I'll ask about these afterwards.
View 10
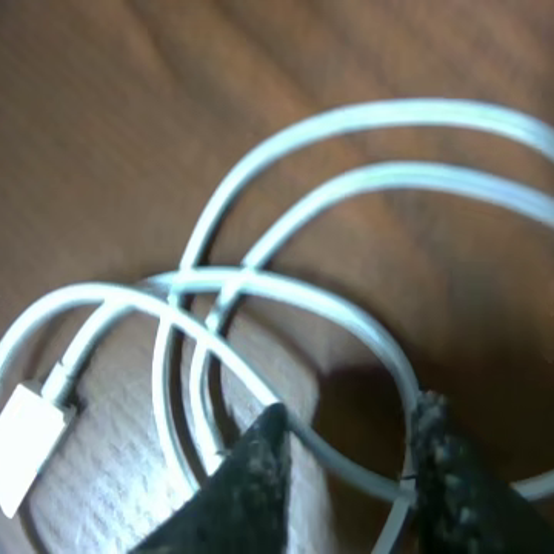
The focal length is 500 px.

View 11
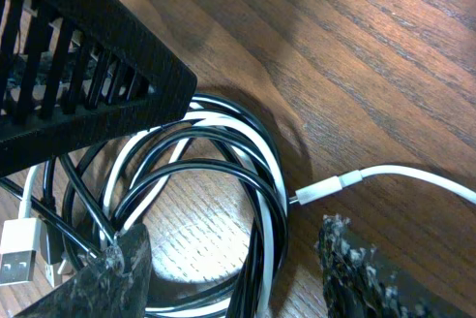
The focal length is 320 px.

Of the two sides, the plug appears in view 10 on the left.
